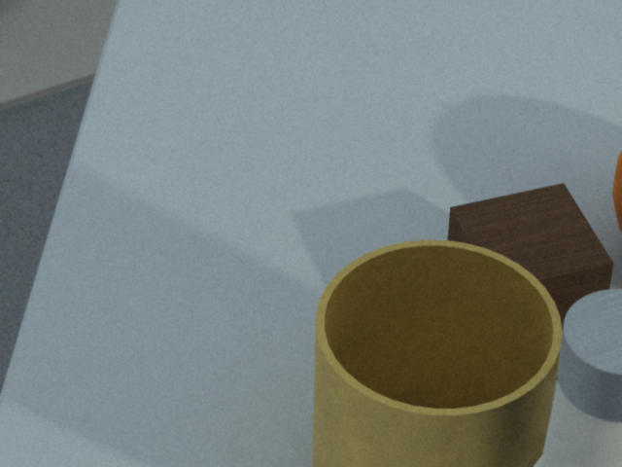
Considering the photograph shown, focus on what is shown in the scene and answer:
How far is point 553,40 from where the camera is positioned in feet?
3.269

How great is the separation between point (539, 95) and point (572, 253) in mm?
162

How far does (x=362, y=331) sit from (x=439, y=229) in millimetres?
127

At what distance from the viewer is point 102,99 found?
959 mm

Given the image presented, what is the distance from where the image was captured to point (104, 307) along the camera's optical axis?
86.3cm

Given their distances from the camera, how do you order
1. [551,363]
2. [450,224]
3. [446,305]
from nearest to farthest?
[551,363], [446,305], [450,224]

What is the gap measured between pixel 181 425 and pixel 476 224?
13.8cm

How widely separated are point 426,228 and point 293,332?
0.272 feet

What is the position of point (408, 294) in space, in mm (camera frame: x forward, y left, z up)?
(782, -36, -22)

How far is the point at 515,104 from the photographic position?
3.154 feet

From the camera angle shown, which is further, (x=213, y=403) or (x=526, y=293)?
(x=213, y=403)

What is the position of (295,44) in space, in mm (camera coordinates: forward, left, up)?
(991, 7, 87)

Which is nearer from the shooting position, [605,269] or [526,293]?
[526,293]

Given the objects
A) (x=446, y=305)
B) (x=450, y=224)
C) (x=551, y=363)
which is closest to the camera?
(x=551, y=363)

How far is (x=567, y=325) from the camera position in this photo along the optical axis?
0.534 metres

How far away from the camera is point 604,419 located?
534 millimetres

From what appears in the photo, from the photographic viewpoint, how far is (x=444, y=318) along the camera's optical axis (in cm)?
79.1

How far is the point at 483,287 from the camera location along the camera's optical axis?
30.50 inches

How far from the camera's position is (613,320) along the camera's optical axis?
536 mm

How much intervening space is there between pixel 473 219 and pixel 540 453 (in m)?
0.116

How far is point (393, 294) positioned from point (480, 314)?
0.033m

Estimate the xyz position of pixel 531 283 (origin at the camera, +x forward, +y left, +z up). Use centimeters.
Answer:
(75.4, -7.7, -1.8)
